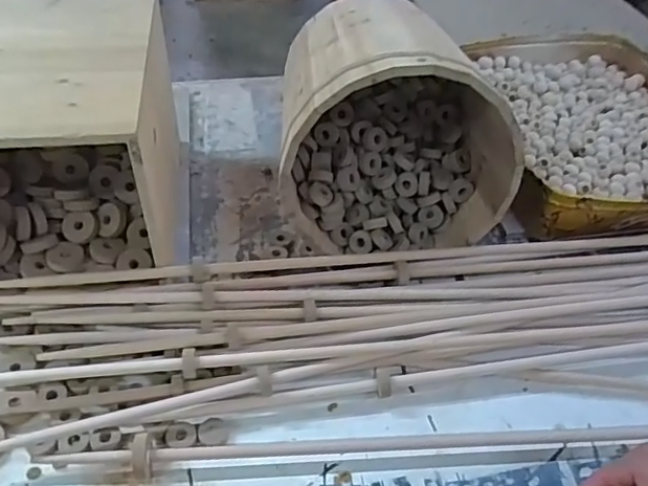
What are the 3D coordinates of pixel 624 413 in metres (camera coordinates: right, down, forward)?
(0.270, 0.154, 0.525)

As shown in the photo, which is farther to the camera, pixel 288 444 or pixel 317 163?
pixel 317 163

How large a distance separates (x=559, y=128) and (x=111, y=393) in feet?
2.060

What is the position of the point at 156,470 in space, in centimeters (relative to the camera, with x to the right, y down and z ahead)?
(-13.6, 18.5, 46.5)

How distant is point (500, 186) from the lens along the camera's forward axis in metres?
0.583

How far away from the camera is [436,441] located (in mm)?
494

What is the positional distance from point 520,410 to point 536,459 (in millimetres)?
46

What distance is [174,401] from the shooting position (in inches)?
19.33

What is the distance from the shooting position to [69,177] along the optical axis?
60.4 cm

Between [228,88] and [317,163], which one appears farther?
[228,88]

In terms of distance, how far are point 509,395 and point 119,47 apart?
47.4cm

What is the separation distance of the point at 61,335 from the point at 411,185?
0.378 meters

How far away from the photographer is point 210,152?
774 millimetres

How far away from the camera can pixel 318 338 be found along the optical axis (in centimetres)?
54.4

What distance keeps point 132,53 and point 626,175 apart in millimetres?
570

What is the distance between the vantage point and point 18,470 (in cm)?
46.0

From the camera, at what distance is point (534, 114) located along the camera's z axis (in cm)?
79.4

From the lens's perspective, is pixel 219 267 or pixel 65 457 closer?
pixel 65 457

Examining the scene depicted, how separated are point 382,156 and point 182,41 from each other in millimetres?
1734

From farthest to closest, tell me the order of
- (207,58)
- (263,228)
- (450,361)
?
(207,58), (263,228), (450,361)

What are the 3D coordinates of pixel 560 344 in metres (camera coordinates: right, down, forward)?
(0.227, 0.097, 0.561)

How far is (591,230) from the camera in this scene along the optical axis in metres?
0.645

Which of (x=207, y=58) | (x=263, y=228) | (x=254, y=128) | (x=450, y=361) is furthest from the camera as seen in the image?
(x=207, y=58)
